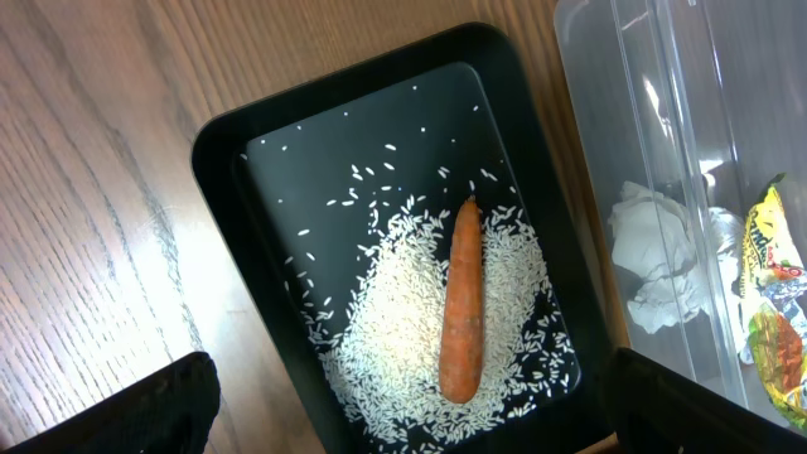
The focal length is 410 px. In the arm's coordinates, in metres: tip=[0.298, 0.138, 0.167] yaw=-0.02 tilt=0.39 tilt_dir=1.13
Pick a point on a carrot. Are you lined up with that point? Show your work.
Carrot: pixel (463, 329)
Spot straight below the gripper: (360, 252)
Error right in the image ≈ 0.063 m
Error up in the image ≈ -0.046 m
Image right, in the arm's axes = (cos(yaw), sin(yaw)) = (cos(-0.02), sin(-0.02)) = (1.000, -0.020)
Image up, in the arm's axes = (-sin(yaw), cos(yaw)) = (0.020, 1.000)
Move = error right · image right + error up · image up = 0.063 · (1.000, -0.020) + (-0.046) · (0.020, 1.000) = (0.062, -0.047) m
Target = tip + move = (0.298, 0.138) + (0.062, -0.047) = (0.360, 0.091) m
Distance to move = √(0.062² + (-0.047)²) = 0.078 m
Lined up (within 0.02 m)? 0.078 ≥ 0.02, so no
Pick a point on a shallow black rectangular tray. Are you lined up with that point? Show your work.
Shallow black rectangular tray: pixel (357, 111)
Spot straight below the gripper: (360, 252)
Error right in the image ≈ -0.002 m
Error up in the image ≈ 0.089 m
Image right, in the arm's axes = (cos(yaw), sin(yaw)) = (cos(-0.02), sin(-0.02)) = (1.000, -0.020)
Image up, in the arm's axes = (-sin(yaw), cos(yaw)) = (0.020, 1.000)
Move = error right · image right + error up · image up = -0.002 · (1.000, -0.020) + 0.089 · (0.020, 1.000) = (0.000, 0.089) m
Target = tip + move = (0.298, 0.138) + (0.000, 0.089) = (0.298, 0.227) m
Distance to move = √(0.000² + 0.089²) = 0.089 m
Lined up (within 0.02 m)? 0.089 ≥ 0.02, so no
